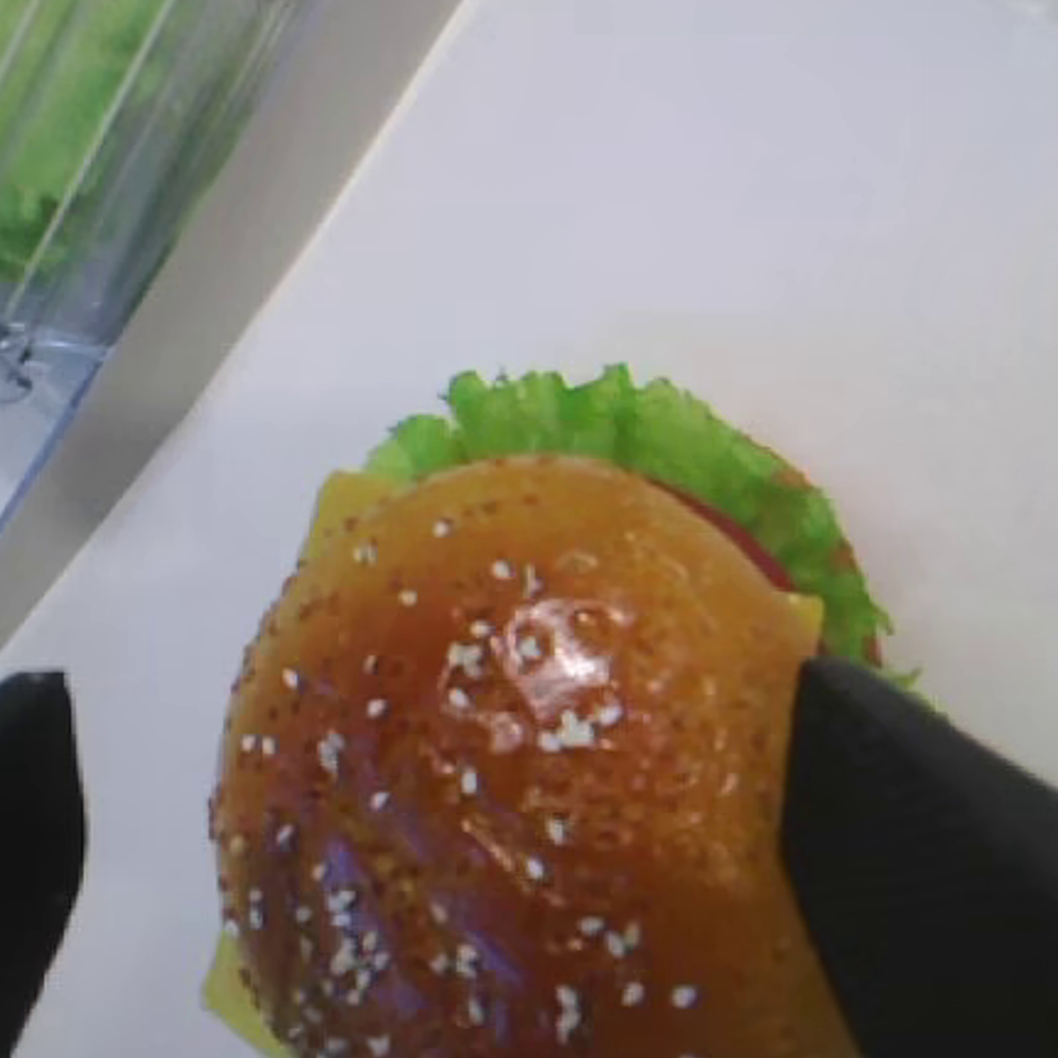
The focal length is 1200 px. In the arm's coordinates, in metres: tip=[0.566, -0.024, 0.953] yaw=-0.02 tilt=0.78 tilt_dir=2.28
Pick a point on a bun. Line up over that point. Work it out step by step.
Bun: at (526, 823)
Going straight down, the gripper lands at: (490, 793)
Error right in the image ≈ 0.004 m
Error up in the image ≈ -0.004 m
Image right, in the arm's axes = (cos(yaw), sin(yaw)) = (cos(-0.02), sin(-0.02)) = (1.000, -0.020)
Image up, in the arm's axes = (-sin(yaw), cos(yaw)) = (0.020, 1.000)
Move = error right × image right + error up × image up = 0.004 × (1.000, -0.020) + (-0.004) × (0.020, 1.000) = (0.004, -0.004) m
Target = tip + move = (0.566, -0.024) + (0.004, -0.004) = (0.570, -0.028) m
Length of the move = √(0.004² + (-0.004)²) = 0.006 m
Lined up already (within 0.02 m)? 0.006 < 0.02, so yes
